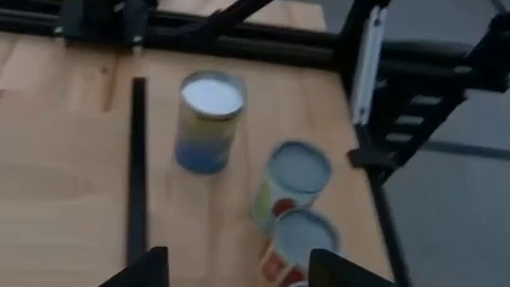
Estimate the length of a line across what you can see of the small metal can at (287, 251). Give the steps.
Physical size ≈ 8.3 cm
Endpoints: (262, 274), (326, 218)
Size in the image = √((326 - 262)² + (274 - 218)²) = 85 px
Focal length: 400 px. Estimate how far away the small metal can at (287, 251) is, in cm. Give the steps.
Distance = focal length × physical size / size in the image = 400 × 8.3 / 85 = 39.1 cm
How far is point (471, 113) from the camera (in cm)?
203.2
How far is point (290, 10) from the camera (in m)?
0.688
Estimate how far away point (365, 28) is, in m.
0.544
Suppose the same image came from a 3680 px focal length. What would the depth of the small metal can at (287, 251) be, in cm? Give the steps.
Distance = focal length × physical size / size in the image = 3680 × 8.3 / 85 = 359.3 cm
